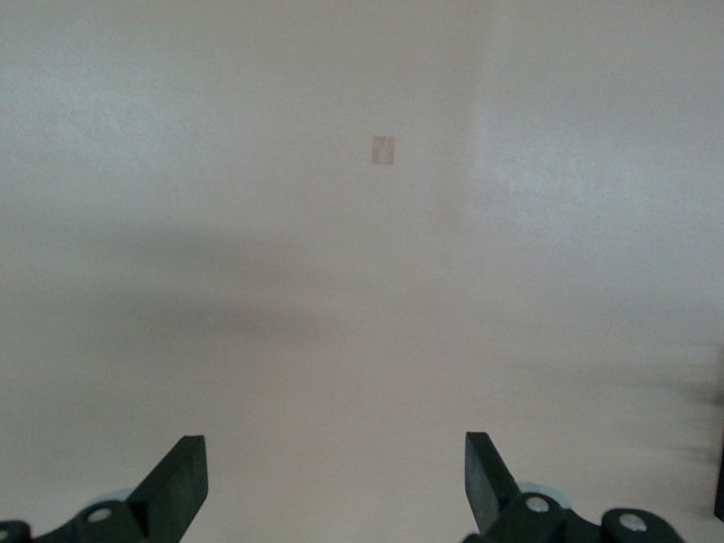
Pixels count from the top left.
- How far would I have to move to get from point column 315, row 404 to point column 653, row 266 in a straight line?
Options: 0.425m | 3.583m | 0.865m | 1.760m
- 0.425m
- From the camera, how far is point column 423, row 89?
Options: 0.469m | 1.561m | 0.257m | 0.856m
- 0.469m
- What's the range from the camera to point column 653, row 266?
Options: 0.497m | 1.081m
- 0.497m
- Work out how far point column 2, row 243 is from point column 423, row 89.
Options: 0.139m | 0.073m | 0.508m | 0.266m
- 0.508m
- Point column 169, row 286 is how far from point column 625, row 171?
Options: 0.994m | 0.531m
- 0.531m
